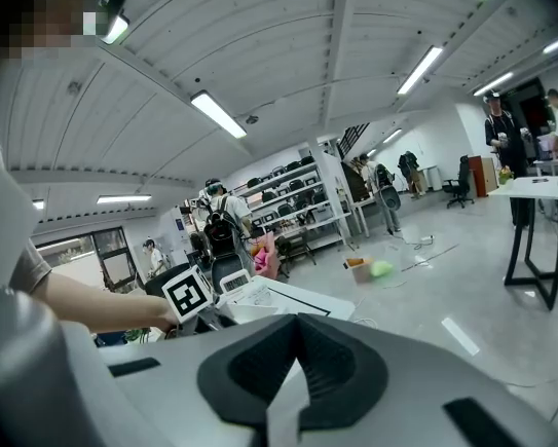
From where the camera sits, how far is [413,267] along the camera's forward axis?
1.314 m

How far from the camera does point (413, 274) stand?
47.88 inches

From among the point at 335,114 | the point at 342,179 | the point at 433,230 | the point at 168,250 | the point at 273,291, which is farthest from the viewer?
the point at 342,179

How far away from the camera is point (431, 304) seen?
78.5 cm

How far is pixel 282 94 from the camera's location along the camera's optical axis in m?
2.103

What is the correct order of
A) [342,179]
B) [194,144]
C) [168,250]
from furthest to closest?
[342,179]
[168,250]
[194,144]

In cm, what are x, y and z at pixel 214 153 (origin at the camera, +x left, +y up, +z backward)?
(141.6, 152.0, -316.7)

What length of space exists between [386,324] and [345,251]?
1.845 metres

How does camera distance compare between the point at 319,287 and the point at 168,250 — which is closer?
the point at 319,287

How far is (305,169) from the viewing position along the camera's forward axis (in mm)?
3195

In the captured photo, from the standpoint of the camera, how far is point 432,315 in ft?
2.282

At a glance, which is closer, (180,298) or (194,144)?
(180,298)

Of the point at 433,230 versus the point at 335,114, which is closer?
the point at 433,230

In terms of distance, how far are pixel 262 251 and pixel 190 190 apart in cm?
321.1

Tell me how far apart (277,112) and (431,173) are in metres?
4.317

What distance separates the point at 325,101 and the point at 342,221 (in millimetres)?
2439

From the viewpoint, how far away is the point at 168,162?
2714mm

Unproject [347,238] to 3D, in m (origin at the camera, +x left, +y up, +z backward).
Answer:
(-1.535, -0.333, -3.231)

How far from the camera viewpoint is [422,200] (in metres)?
3.027

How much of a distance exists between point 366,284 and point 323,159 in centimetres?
283.5

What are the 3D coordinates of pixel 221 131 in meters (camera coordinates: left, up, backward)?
(0.953, 1.505, -2.306)

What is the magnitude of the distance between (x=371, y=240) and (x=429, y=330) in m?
2.142

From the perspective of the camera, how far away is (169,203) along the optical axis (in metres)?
4.358
